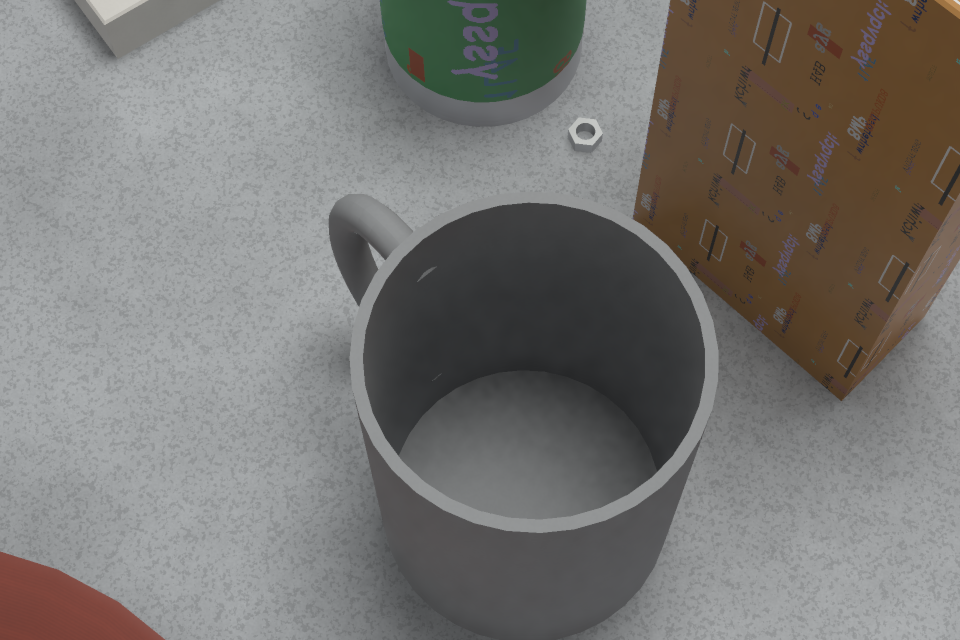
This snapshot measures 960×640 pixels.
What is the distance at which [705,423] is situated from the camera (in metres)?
0.348

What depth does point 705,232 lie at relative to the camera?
0.458 meters

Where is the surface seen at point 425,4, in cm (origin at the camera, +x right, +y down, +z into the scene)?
(-1.6, -9.1, 45.3)

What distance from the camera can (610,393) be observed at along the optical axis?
0.460 meters

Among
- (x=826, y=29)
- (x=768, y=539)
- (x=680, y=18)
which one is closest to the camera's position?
(x=826, y=29)

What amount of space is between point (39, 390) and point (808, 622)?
23.5cm

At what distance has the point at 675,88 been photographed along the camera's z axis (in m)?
0.412

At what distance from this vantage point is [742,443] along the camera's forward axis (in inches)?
18.21

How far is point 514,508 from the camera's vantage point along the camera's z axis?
45.1cm

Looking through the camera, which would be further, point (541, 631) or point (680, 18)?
point (541, 631)

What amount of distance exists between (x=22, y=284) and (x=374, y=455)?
0.179 metres

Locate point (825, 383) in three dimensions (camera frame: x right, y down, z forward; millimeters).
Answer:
(103, 19, 466)

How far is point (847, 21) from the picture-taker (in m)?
0.336

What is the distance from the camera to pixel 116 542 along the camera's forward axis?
0.452 metres

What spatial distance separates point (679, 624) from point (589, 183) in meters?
0.143

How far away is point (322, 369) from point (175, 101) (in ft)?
0.353

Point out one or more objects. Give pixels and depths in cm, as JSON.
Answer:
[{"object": "nut", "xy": [588, 127], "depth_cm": 50.3}]

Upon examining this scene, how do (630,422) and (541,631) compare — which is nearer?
(541,631)
